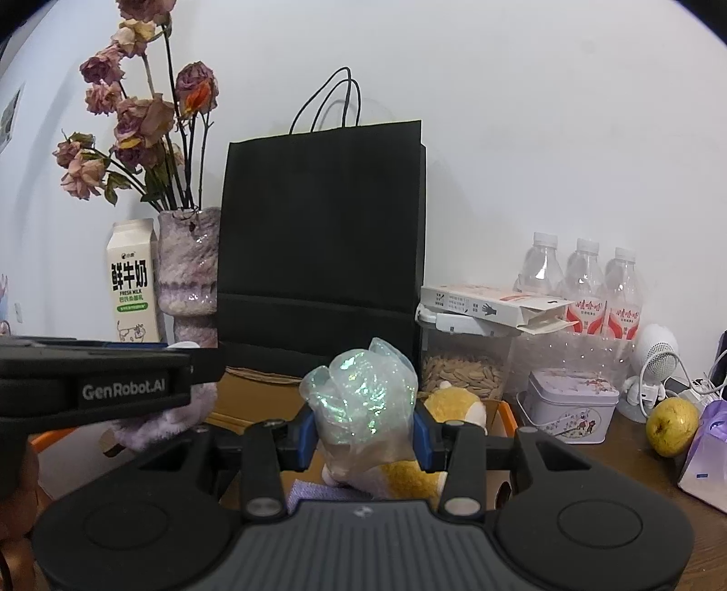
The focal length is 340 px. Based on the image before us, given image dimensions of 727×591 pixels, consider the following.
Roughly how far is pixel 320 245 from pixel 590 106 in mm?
435

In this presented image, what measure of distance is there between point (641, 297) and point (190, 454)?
50.0cm

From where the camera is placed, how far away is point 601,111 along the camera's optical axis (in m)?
0.32

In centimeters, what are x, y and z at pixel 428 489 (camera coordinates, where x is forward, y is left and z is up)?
(20.2, -4.2, -10.7)

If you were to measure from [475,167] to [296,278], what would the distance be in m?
0.27

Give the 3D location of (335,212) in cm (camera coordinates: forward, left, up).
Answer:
(34.6, 3.2, 12.4)

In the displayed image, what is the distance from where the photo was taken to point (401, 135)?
0.30 meters

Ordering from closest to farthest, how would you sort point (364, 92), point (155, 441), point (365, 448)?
point (365, 448)
point (155, 441)
point (364, 92)

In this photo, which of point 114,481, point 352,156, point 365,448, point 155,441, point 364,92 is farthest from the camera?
point 364,92

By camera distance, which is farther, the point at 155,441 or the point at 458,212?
the point at 458,212

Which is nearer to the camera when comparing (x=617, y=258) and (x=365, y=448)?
(x=365, y=448)

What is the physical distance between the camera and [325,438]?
122 mm

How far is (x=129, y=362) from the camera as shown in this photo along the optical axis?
0.09 meters

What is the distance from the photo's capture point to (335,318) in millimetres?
373

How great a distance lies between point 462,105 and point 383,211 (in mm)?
222

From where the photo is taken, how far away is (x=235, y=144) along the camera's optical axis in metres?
0.36

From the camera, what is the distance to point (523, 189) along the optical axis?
38.5 cm

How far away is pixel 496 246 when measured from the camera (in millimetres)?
416

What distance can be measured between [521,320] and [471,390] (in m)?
0.11

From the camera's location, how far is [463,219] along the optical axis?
1.371ft

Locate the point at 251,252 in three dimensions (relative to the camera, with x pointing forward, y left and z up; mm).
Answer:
(385, 137, 91)

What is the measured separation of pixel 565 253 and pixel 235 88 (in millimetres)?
582

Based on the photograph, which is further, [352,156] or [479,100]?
[479,100]
